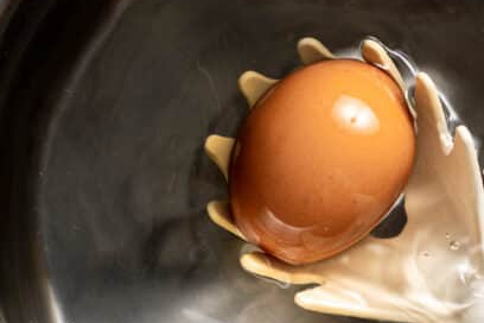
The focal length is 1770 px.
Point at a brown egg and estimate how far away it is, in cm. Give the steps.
Pixel: (322, 159)
Edges: (263, 249), (382, 71)
Size in the image = sqrt((382 - 263)**2 + (249 - 71)**2) = 214 px
Actual size ~ 5.5 cm
Distance from the camera = focal length * actual size / size in the image = 1770 * 5.5 / 214 = 45.5 cm
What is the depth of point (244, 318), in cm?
49.6
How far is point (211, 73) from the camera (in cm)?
49.6
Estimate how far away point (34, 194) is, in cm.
48.9
